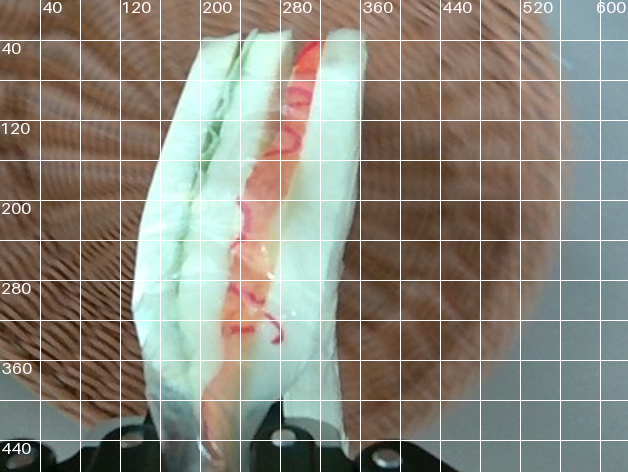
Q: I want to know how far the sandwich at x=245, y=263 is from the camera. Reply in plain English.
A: The estimated depth of the sandwich at x=245, y=263 from the camera is 5.6 in.
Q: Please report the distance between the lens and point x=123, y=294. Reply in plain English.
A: The estimated depth of point x=123, y=294 from the camera is 13.0 in.
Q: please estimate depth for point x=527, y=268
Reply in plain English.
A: Point x=527, y=268 is at a depth of 9.8 in.
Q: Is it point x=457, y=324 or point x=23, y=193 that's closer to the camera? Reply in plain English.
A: Checking point x=457, y=324 against point x=23, y=193, the one with less depth is point x=457, y=324.
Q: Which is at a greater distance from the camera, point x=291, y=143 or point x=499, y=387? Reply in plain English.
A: Comparing how far point x=291, y=143 and point x=499, y=387 are from the camera, the farther is point x=499, y=387.
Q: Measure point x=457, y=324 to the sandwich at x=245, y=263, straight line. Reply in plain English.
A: The real-world distance between point x=457, y=324 and the sandwich at x=245, y=263 is approximately 6.0 in.
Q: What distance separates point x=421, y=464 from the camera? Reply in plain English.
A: Point x=421, y=464 appears at a camera distance of 4.4 in.
